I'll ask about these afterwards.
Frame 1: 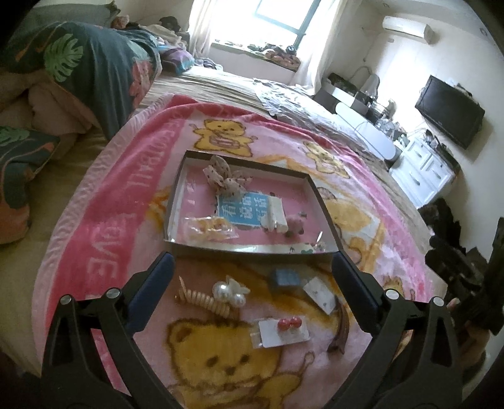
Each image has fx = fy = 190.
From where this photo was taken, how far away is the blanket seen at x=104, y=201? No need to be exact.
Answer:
It's roughly 268 millimeters from the lens.
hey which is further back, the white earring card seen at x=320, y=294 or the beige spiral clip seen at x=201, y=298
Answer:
The white earring card is farther.
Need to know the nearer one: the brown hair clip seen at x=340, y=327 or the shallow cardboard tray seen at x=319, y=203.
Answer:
The brown hair clip, by the look of it.
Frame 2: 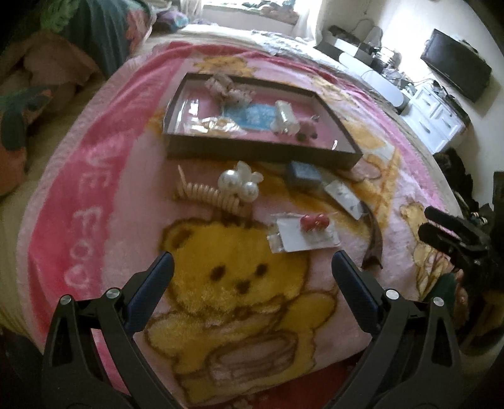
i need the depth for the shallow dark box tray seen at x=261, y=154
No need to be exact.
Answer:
Estimated at 247 millimeters.
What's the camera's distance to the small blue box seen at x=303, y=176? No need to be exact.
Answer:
Approximately 225 millimeters.
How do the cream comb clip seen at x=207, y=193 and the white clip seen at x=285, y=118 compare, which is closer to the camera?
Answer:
Pretty sure it's the cream comb clip.
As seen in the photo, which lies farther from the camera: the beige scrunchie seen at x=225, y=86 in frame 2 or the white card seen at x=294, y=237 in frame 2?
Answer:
I'd go with the beige scrunchie.
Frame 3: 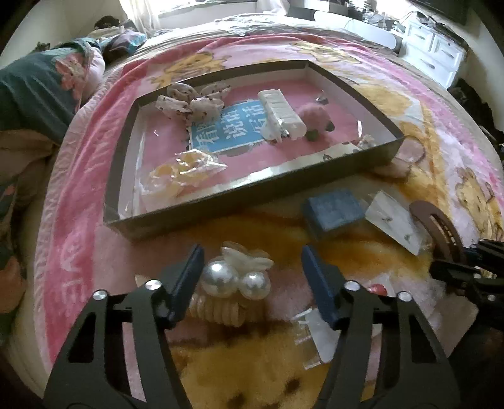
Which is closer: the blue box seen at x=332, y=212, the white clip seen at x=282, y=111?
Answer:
The blue box sits closer.
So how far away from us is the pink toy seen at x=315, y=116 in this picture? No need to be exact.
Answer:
Maybe 182 millimeters.
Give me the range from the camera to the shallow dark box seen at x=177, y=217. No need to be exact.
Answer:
I'd say 139 millimeters.
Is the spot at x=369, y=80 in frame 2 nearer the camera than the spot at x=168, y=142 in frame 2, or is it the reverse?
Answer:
Looks like the spot at x=168, y=142 in frame 2.
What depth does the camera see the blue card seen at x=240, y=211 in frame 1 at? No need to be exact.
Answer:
Roughly 356 millimeters from the viewpoint.
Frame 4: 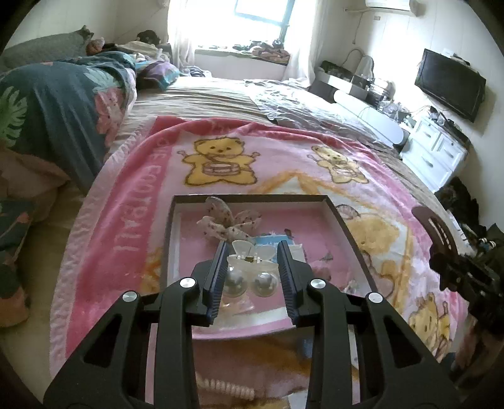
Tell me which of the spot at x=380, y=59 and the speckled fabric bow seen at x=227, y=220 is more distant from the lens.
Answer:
The spot at x=380, y=59.
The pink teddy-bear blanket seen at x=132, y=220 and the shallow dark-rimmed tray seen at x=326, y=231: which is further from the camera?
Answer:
the shallow dark-rimmed tray
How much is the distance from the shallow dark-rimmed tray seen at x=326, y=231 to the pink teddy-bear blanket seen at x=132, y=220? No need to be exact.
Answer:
Around 359 millimeters.
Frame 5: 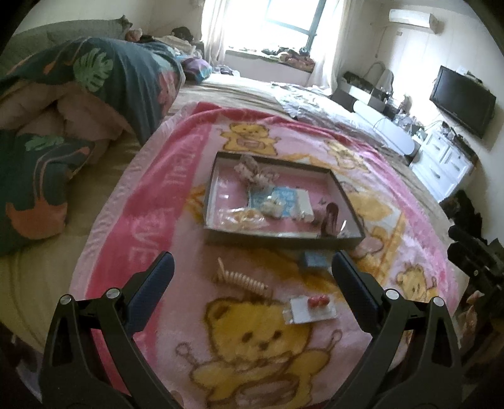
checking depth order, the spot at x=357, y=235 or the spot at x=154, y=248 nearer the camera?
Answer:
The spot at x=154, y=248.
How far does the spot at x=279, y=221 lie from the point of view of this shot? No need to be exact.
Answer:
361 millimeters.
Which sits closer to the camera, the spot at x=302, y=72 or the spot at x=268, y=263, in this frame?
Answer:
The spot at x=268, y=263 sits closer.
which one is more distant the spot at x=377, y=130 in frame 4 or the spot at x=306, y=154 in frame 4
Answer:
The spot at x=377, y=130 in frame 4, it's more distant.
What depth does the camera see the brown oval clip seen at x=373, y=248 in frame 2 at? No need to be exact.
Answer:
Somewhere near 190 millimeters.
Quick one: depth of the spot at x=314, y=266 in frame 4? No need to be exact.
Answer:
It's 260 millimeters away.
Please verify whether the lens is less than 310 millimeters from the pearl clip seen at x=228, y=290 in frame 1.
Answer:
Yep.
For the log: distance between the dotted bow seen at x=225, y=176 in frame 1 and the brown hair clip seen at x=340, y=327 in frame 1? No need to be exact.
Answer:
Approximately 350 millimeters.
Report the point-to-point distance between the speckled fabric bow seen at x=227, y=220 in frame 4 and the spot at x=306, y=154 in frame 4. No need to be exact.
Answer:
Roughly 383 millimeters in a straight line.
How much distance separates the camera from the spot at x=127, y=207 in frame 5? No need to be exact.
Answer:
About 309 millimeters.
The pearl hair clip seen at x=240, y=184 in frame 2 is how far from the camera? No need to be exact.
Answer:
I'd estimate 194 millimeters.
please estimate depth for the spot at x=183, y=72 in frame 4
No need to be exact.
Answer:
Estimated at 1772 millimeters.
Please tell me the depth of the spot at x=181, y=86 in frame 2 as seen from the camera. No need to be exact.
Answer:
290 millimeters, roughly.
